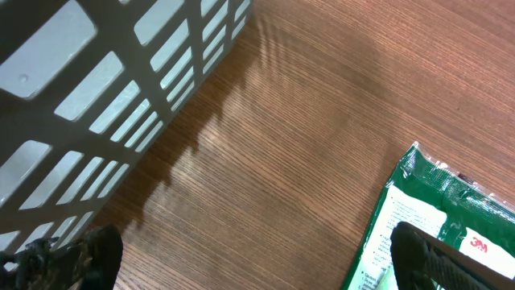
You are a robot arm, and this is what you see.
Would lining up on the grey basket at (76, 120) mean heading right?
No

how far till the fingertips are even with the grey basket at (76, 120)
0.4 in

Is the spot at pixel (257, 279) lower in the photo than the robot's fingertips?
Yes

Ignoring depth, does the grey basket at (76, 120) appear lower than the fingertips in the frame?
No

